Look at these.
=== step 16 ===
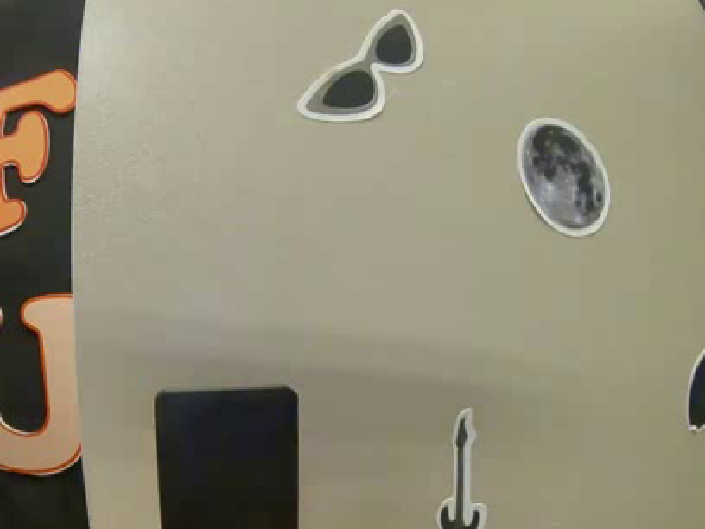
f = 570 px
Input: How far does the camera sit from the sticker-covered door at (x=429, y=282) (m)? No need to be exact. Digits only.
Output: 0.19
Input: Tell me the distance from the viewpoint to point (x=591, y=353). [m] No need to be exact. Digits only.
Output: 0.20
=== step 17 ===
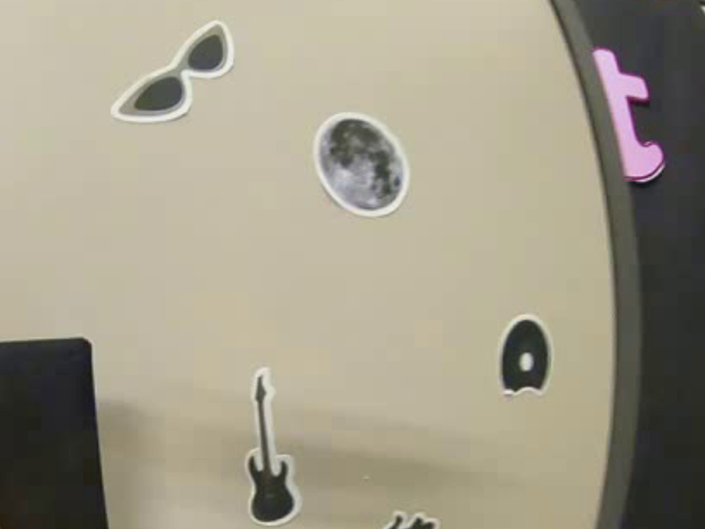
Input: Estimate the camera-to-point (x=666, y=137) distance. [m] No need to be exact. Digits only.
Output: 0.37
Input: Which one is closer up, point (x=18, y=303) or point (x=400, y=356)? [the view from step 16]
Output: point (x=400, y=356)
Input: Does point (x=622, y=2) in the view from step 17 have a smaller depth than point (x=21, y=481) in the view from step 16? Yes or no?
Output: yes
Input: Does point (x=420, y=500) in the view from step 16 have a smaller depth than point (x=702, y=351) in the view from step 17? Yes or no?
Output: yes
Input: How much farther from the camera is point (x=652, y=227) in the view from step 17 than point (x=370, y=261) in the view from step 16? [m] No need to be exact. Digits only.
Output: 0.19
